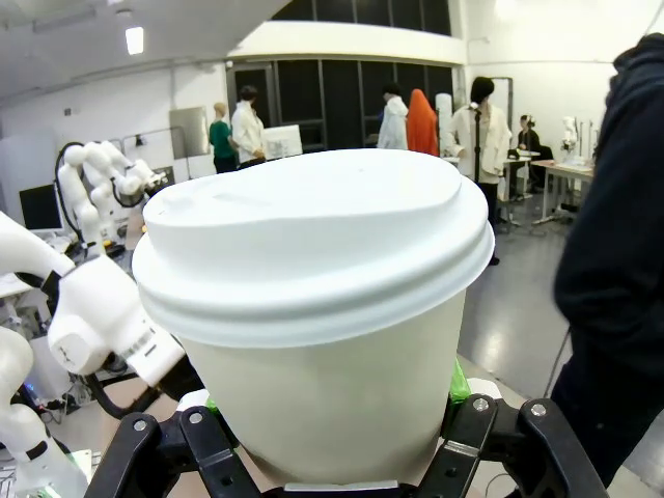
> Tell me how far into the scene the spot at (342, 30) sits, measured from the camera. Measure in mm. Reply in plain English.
From the lens, the spot at (342, 30) is about 6196 millimetres away.
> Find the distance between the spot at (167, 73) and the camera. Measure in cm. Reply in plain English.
In camera coordinates, the spot at (167, 73) has a depth of 529.9 centimetres.
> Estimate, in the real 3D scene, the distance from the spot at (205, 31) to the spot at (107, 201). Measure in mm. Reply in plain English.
The Euclidean distance from the spot at (205, 31) to the spot at (107, 201) measures 2703 millimetres.
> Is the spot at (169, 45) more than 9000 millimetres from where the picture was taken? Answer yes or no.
No
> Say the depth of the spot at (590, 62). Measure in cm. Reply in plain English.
The distance between the lens and the spot at (590, 62) is 471.8 centimetres.
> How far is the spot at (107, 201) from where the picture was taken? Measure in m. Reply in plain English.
The spot at (107, 201) sits 2.464 metres from the camera.
